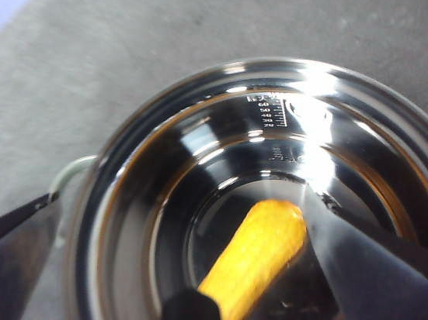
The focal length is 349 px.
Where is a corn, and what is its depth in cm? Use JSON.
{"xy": [260, 255], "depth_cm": 23.3}
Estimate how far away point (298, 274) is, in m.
0.25
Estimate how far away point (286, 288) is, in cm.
25.1
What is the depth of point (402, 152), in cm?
20.0
